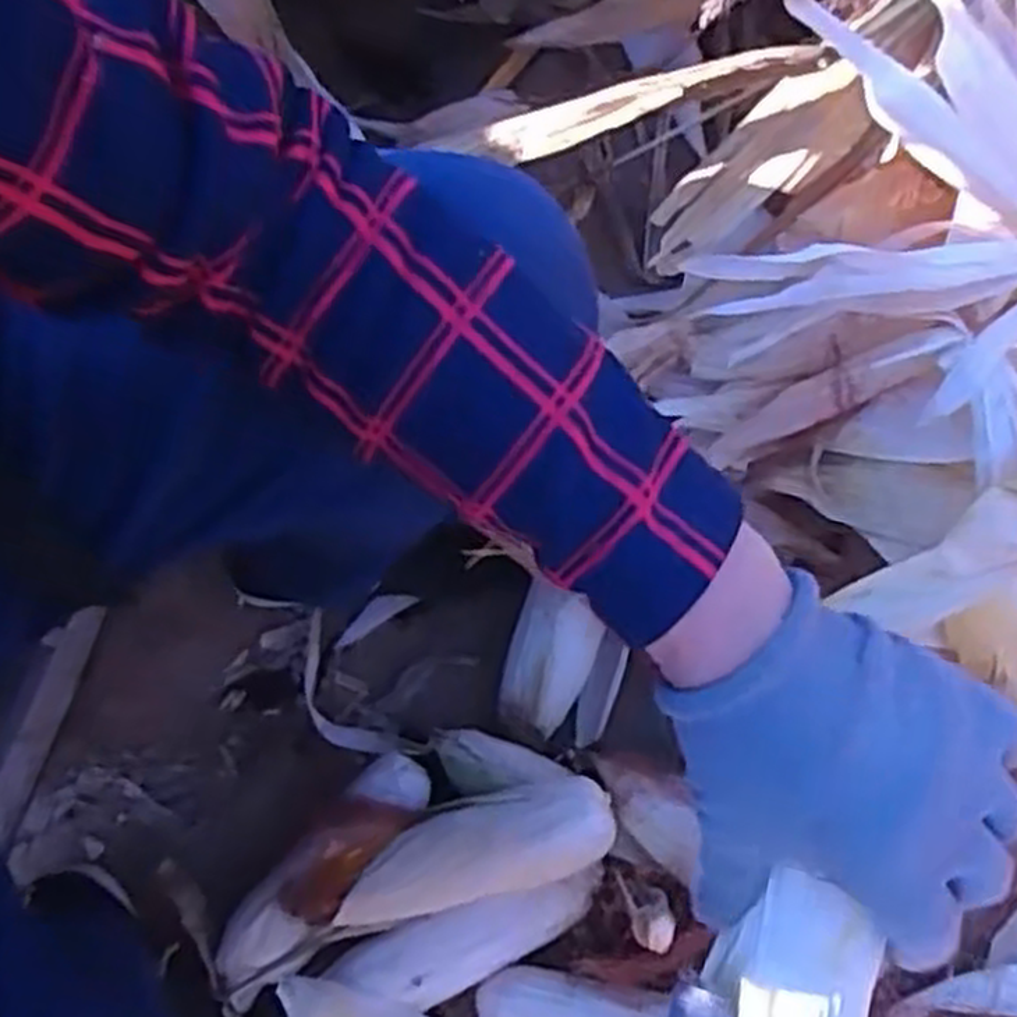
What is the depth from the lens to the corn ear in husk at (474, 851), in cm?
64.2
